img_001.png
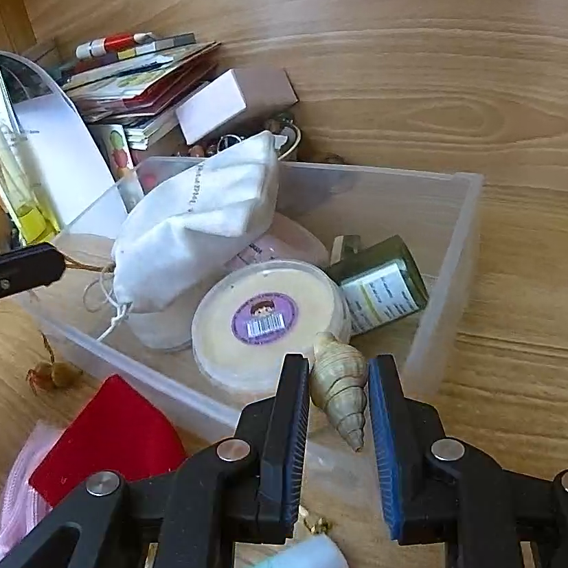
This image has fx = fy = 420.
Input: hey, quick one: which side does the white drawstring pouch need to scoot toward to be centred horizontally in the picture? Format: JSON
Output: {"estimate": "right"}
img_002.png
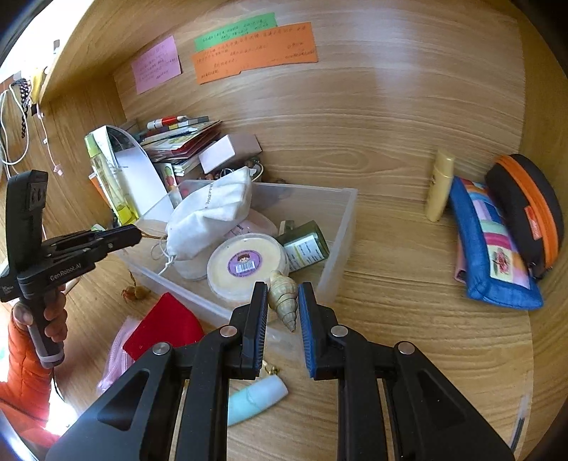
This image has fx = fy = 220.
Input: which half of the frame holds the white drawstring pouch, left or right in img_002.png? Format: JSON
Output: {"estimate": "left"}
